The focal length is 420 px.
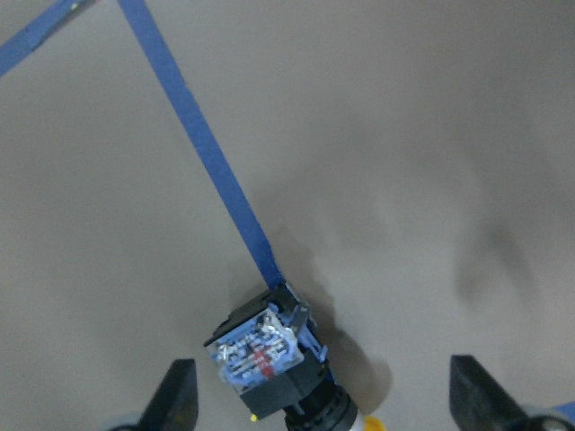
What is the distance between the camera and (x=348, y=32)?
159 mm

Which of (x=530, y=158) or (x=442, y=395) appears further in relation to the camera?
(x=442, y=395)

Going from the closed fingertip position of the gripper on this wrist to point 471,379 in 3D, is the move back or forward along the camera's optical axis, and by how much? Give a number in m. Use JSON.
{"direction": "back", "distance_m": 0.032}

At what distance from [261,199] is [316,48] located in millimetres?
66

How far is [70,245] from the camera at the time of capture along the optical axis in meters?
0.200

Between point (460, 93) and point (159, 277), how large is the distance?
6.05 inches

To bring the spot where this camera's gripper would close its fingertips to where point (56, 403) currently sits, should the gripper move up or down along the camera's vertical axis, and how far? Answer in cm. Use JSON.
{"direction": "down", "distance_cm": 4.6}

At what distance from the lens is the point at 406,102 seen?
16.2 centimetres

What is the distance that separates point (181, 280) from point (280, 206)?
6.1 cm

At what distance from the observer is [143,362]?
0.212 m

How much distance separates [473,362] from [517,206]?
65mm

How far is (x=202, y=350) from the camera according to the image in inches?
8.03

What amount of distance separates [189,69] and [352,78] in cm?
6.7

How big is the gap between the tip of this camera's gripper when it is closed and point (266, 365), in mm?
22

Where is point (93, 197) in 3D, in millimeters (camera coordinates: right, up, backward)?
(-92, 7, -192)

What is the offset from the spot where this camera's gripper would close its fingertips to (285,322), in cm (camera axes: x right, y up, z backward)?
(-1.4, 1.6, -0.7)

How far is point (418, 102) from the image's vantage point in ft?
0.528

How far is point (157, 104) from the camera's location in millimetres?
176

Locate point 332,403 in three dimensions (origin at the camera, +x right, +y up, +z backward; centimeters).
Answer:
(1.6, -7.9, -17.1)

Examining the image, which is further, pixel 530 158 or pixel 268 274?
pixel 268 274

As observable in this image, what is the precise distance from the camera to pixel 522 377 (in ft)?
0.591

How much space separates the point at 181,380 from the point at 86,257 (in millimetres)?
103

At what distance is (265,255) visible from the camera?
0.187m

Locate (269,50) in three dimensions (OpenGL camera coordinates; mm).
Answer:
(-9, 64, -164)
